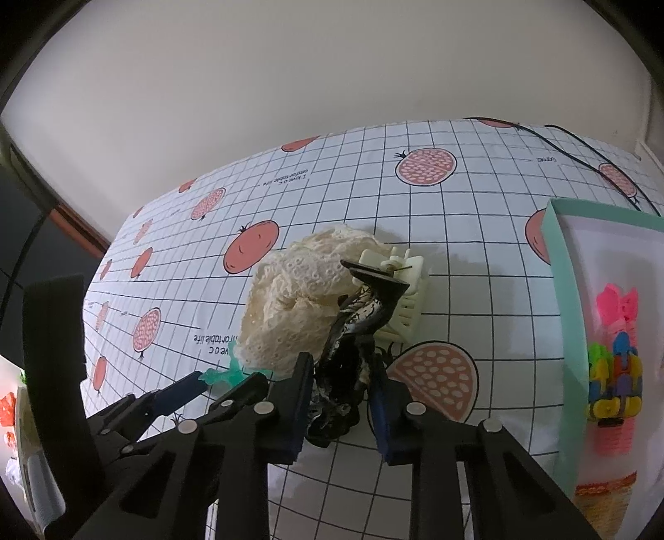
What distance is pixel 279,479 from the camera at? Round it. 0.14 meters
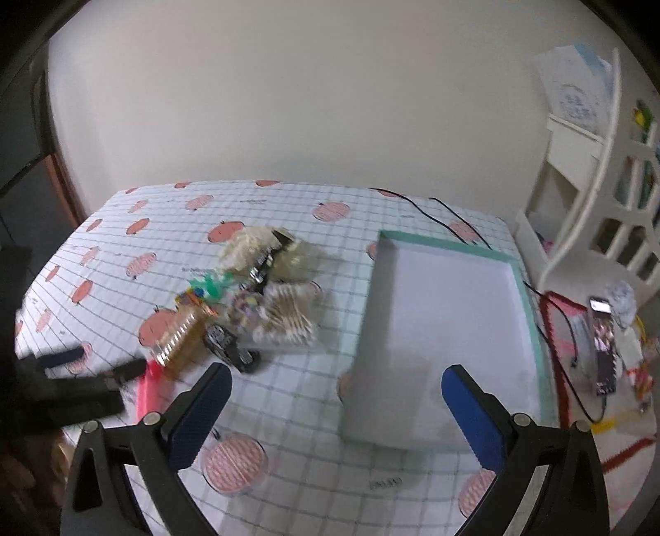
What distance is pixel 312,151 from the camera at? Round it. 0.56 meters
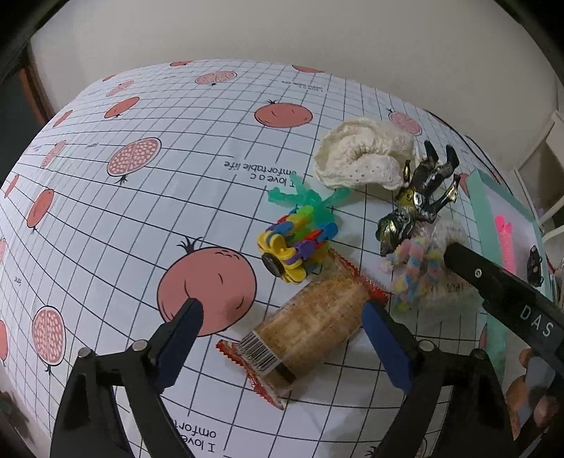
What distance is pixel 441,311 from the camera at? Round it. 0.14 meters
